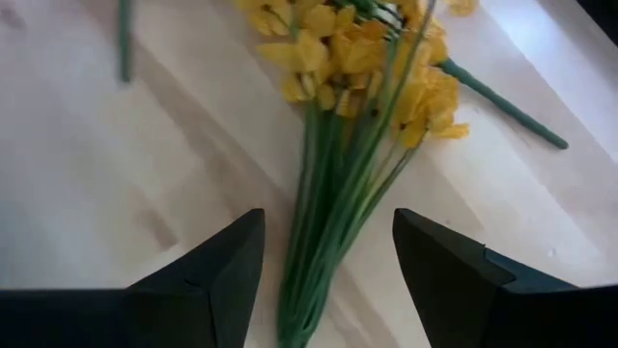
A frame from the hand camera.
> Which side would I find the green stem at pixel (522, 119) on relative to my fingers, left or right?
Right for the green stem at pixel (522, 119).
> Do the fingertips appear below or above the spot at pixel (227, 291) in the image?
The fingertips appear above the spot at pixel (227, 291) in the image.
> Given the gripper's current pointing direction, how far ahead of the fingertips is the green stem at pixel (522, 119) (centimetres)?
Around 8.2 cm forward.
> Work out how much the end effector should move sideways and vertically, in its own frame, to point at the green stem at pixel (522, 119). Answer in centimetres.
You'd move 11.4 cm right and 2.0 cm up.
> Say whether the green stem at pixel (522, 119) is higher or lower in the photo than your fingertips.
In the photo, the green stem at pixel (522, 119) appears higher than the fingertips.
